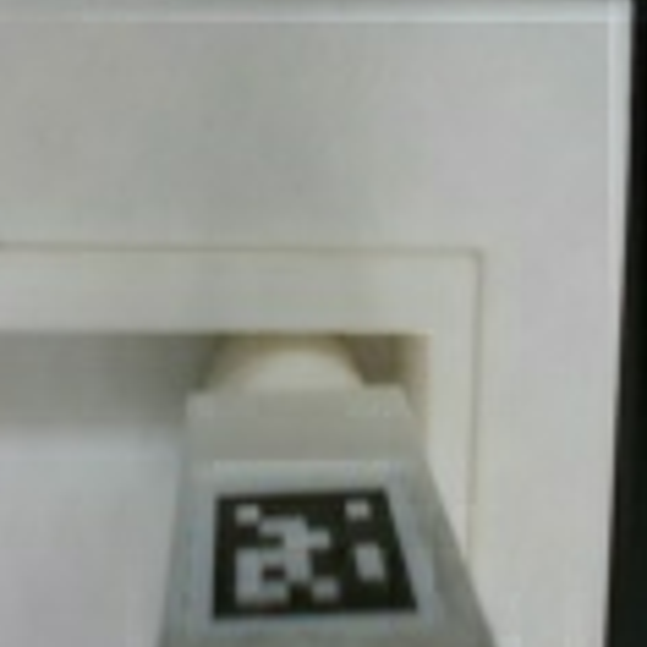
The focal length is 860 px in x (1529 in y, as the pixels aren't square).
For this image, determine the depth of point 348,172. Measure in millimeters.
120 millimeters

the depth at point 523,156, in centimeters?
12.3 centimeters

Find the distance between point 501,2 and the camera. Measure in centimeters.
12.0 centimeters

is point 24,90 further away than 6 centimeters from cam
yes

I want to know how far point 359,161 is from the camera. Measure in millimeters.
120 millimeters

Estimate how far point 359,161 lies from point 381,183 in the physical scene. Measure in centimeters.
0.4 centimeters

